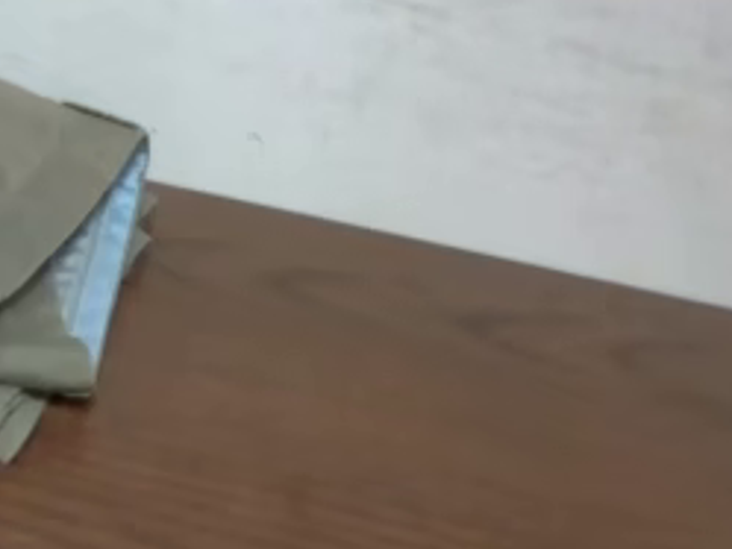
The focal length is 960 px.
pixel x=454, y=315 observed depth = 0.554 meters
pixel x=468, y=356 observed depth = 0.517 meters
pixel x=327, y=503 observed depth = 0.377 meters
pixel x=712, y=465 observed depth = 0.494 meters
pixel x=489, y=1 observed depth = 0.570 meters
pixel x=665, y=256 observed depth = 0.659 meters
